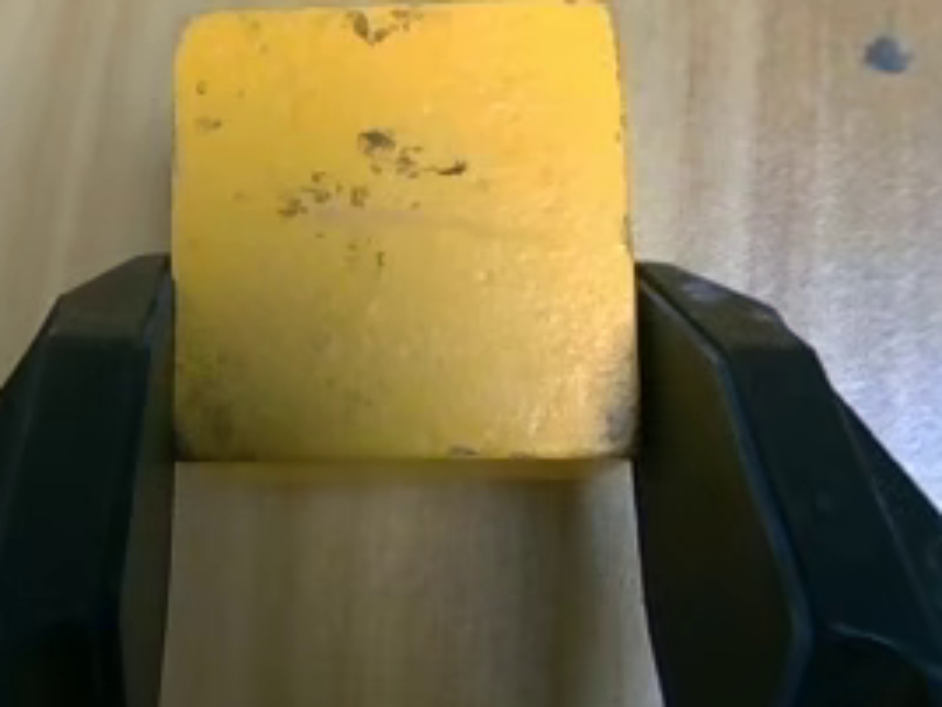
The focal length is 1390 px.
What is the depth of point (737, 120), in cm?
15.3
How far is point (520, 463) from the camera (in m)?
0.11
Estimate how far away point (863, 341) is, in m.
0.14
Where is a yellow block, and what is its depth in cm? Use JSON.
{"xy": [400, 187], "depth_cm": 11.3}
